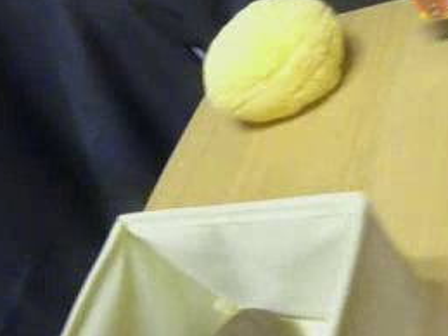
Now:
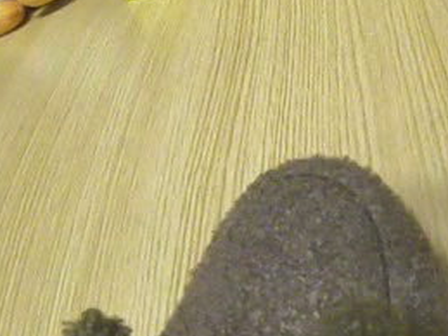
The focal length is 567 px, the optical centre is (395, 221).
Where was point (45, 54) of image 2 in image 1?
out of view
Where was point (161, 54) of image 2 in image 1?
out of view
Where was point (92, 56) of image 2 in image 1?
out of view
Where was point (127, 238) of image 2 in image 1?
out of view
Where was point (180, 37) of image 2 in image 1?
out of view
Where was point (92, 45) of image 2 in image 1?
out of view
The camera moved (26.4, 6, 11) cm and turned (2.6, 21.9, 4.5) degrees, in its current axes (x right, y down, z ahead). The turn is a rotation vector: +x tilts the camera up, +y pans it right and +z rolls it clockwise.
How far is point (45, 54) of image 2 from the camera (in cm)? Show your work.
Match in image 1: out of view, so can't triangulate
Estimated depth ≈ 36.9 cm
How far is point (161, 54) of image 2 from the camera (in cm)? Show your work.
Match in image 1: out of view, so can't triangulate
Estimated depth ≈ 32.4 cm
